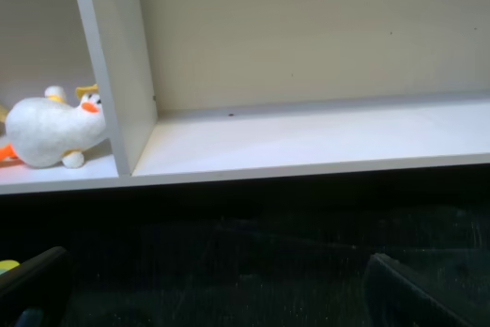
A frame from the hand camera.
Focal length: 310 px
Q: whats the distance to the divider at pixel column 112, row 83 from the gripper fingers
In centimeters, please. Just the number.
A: 23.1
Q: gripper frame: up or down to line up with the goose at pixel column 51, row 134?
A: down
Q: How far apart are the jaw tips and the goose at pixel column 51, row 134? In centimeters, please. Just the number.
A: 29.3
